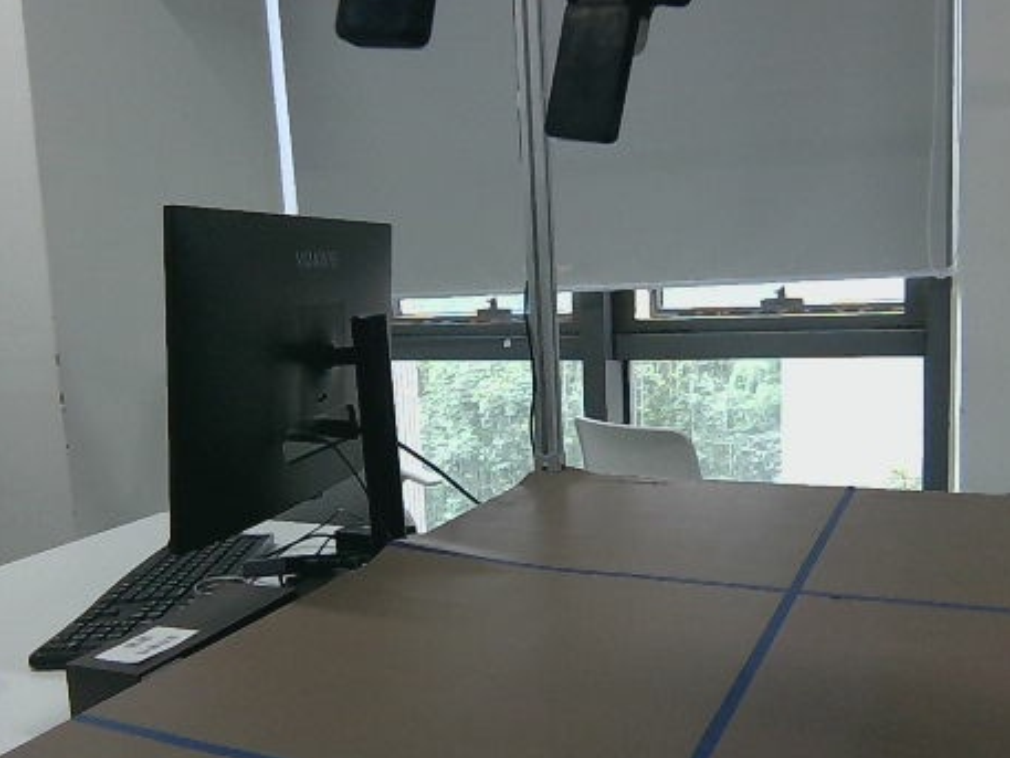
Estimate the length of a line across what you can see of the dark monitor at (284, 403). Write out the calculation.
Physical size: about 31.1 cm
Opposite edges: (281, 215), (286, 509)
Size in the image = sqrt((286 - 281)^2 + (509 - 215)^2) = 294 px
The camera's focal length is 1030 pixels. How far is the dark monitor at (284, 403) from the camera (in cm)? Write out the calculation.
Distance = focal length * physical size / size in the image = 1030 * 31.1 / 294 = 109.0 cm
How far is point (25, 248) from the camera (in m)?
2.111
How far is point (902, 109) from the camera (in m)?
2.203
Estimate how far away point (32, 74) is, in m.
2.054
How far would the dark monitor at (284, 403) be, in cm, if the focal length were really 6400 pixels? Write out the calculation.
Distance = focal length * physical size / size in the image = 6400 * 31.1 / 294 = 677.0 cm
